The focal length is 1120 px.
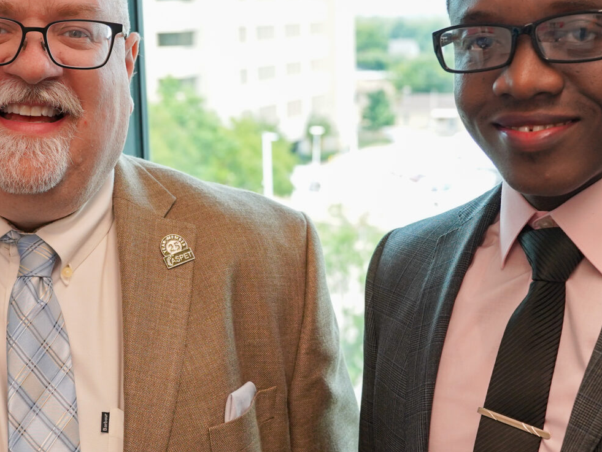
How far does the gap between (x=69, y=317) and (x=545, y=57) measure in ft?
2.09

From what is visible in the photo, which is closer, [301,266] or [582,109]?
[582,109]

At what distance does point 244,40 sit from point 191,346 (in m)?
0.97

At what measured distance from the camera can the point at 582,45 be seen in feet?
3.71

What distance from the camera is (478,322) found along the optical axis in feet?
4.20

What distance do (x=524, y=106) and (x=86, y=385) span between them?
611 mm

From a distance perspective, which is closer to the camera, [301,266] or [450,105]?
[301,266]

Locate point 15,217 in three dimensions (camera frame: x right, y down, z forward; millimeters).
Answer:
(-353, -12, 1355)

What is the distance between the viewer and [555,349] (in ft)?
3.91

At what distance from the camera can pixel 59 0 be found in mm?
1335

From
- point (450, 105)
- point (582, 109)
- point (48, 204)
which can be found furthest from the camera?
point (450, 105)

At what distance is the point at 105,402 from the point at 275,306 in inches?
10.2

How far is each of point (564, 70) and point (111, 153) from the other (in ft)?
1.81

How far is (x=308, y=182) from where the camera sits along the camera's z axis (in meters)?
2.17

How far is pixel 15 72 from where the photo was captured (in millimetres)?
1303

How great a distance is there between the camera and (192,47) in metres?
2.25

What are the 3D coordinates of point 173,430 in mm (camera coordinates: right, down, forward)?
(-154, 247, 1333)

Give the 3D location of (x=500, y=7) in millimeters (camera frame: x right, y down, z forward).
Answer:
(193, -214, 1149)

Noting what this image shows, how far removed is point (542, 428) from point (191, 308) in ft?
1.48

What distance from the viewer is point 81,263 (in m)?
1.40

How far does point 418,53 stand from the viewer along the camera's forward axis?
2.02 m

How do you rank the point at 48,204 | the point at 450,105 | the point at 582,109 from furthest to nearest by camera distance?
the point at 450,105
the point at 48,204
the point at 582,109

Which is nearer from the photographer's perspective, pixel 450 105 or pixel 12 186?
pixel 12 186
